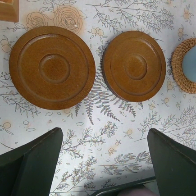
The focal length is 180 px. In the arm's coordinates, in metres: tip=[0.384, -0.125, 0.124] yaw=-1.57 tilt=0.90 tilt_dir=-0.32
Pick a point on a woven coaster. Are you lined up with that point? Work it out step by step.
Woven coaster: at (177, 66)
Spot straight below the gripper: (76, 119)
Error right in the picture ≈ 0.173 m
Error up in the picture ≈ 0.088 m
Picture right, in the arm's axes = (cos(yaw), sin(yaw)) = (cos(-1.57), sin(-1.57)) = (0.001, -1.000)
Picture up, in the arm's axes = (-sin(yaw), cos(yaw)) = (1.000, 0.001)
Move = error right * picture right + error up * picture up = 0.173 * (0.001, -1.000) + 0.088 * (1.000, 0.001) = (0.088, -0.173) m
Target = tip + move = (0.384, -0.125) + (0.088, -0.173) = (0.472, -0.298) m
Length of the move = sqrt(0.088^2 + (-0.173)^2) = 0.194 m
Lined up (within 0.02 m)? 0.194 >= 0.02, so no
